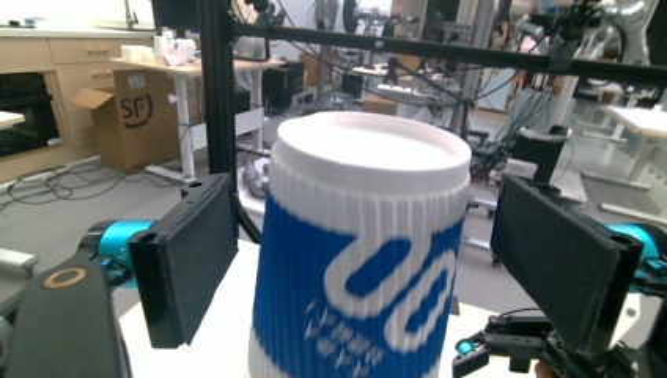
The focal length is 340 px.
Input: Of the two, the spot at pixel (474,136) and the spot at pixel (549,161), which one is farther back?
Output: The spot at pixel (474,136)
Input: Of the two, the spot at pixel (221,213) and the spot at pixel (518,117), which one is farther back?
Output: The spot at pixel (518,117)
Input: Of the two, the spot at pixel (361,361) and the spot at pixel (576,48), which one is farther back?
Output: The spot at pixel (576,48)
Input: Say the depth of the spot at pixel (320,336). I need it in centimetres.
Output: 8.2 cm
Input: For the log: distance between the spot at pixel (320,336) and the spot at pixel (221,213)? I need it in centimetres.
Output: 4.0 cm
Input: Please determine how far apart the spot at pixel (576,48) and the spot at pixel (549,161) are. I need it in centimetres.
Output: 195.6 cm
